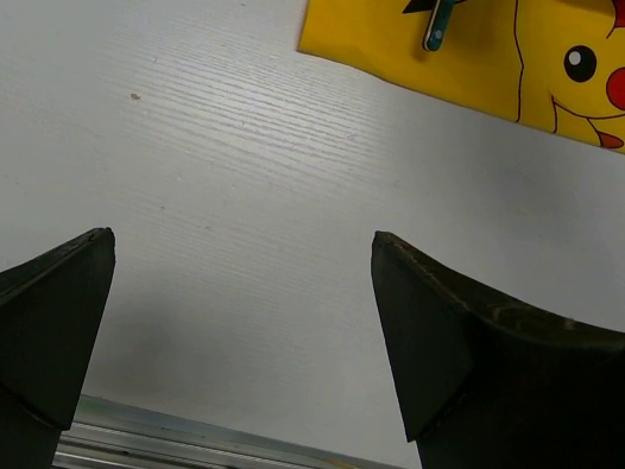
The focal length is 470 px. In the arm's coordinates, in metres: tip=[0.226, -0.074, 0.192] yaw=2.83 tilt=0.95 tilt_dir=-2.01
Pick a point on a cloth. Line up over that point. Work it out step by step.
Cloth: at (547, 58)
Spot straight below the gripper: (206, 226)
Offset right in the image ≈ 0.264 m
Offset up in the image ≈ 0.129 m
Image right, in the arm's axes = (cos(yaw), sin(yaw)) = (cos(2.83), sin(2.83)) = (-0.952, 0.307)
Image up, in the arm's axes = (-sin(yaw), cos(yaw)) = (-0.307, -0.952)
Move = offset right × image right + offset up × image up = 0.264 × (-0.952, 0.307) + 0.129 × (-0.307, -0.952) = (-0.291, -0.042) m
Goal = tip + move = (0.226, -0.074) + (-0.291, -0.042) = (-0.065, -0.116) m
Length of the move = √((-0.291)² + (-0.042)²) = 0.294 m
Already lined up (within 0.02 m)? 0.294 ≥ 0.02, so no
